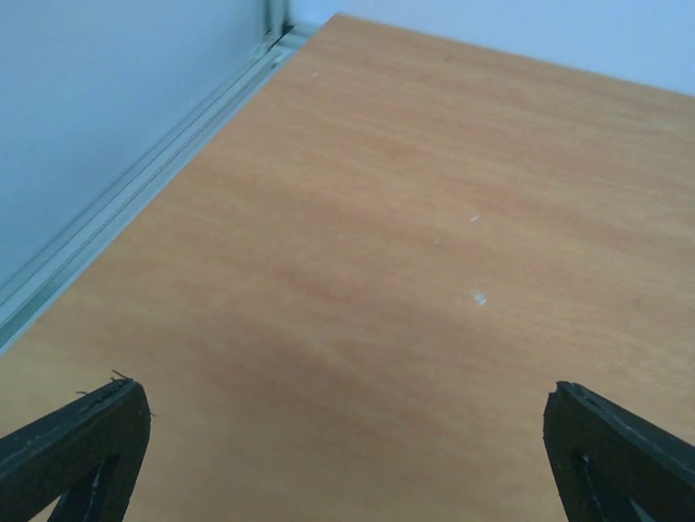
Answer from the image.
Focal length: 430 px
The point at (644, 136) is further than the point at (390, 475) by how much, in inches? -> 7 inches
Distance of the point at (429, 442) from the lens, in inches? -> 7 inches
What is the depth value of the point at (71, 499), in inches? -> 3 inches
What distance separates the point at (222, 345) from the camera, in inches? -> 8 inches
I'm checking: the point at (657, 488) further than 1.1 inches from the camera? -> yep
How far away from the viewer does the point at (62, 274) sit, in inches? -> 10 inches
